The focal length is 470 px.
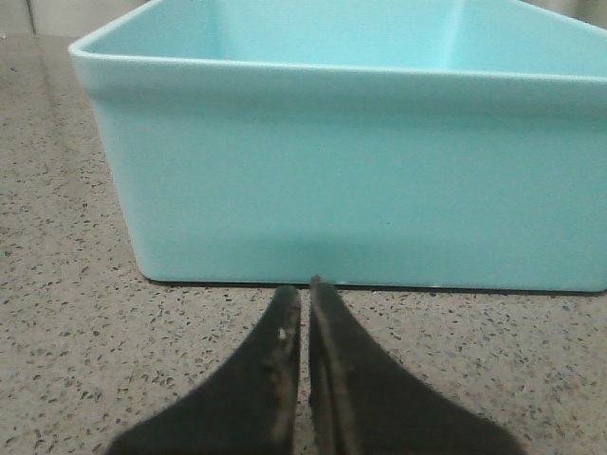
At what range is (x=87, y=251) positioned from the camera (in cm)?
22.6

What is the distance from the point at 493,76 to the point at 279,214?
9.0cm

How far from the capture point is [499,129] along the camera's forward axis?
0.543 ft

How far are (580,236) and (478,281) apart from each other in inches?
1.76

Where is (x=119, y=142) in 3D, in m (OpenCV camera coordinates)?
(-0.066, -0.023, 0.167)

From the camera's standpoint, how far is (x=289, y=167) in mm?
172

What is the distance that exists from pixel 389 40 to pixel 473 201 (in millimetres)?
298

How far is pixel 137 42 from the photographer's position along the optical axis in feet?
0.699

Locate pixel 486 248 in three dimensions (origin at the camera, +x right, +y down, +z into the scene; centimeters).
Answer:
(7.7, 1.7, 19.8)

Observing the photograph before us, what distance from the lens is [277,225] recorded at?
0.188 meters

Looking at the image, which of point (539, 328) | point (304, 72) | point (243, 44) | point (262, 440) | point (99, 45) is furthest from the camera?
point (243, 44)

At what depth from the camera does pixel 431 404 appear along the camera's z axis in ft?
0.206

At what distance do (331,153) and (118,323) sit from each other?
0.109 meters

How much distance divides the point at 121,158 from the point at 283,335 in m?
0.113

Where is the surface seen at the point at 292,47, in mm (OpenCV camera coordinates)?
(-11, -150, 438)

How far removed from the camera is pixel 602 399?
0.172 m

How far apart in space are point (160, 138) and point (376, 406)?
0.425 ft

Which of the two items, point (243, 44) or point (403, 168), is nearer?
point (403, 168)

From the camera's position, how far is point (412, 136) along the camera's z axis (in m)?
0.166

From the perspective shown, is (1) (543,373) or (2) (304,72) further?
(1) (543,373)

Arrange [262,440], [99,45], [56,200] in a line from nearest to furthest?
[262,440] → [99,45] → [56,200]

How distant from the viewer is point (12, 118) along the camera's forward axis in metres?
0.360

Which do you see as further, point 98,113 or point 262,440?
point 98,113
